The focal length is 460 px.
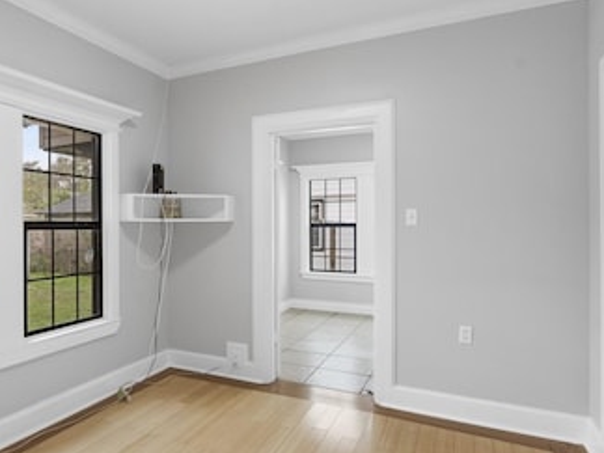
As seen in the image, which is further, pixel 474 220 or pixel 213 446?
pixel 474 220

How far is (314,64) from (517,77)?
1.34 metres

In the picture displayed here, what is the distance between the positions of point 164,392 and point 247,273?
1.15m

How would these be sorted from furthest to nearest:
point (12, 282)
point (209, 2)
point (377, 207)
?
point (377, 207) > point (209, 2) > point (12, 282)

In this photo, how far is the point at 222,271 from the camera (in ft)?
12.9

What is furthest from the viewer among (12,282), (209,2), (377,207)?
(377,207)

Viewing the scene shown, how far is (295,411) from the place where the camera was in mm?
3271

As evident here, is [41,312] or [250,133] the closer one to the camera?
[41,312]

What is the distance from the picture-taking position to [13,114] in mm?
2449

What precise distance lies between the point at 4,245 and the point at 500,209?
307 cm

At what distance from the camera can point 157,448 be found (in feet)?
8.43

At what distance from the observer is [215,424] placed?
2951 mm

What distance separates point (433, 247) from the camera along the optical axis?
3.39m

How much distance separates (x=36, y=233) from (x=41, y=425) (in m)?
1.23

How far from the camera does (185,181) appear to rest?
4012mm

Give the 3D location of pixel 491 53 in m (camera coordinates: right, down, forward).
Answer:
(1.15, -1.11, 3.28)

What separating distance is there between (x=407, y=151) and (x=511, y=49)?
0.85 metres

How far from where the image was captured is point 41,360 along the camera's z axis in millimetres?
2668

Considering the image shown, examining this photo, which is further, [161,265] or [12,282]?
[161,265]

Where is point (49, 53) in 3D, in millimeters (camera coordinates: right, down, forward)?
(-1667, -1142, 2751)

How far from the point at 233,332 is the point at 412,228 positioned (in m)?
1.66

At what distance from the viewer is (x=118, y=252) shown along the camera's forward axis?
337 cm

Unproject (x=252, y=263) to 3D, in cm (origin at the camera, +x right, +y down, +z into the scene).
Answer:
(-45, 31, 384)
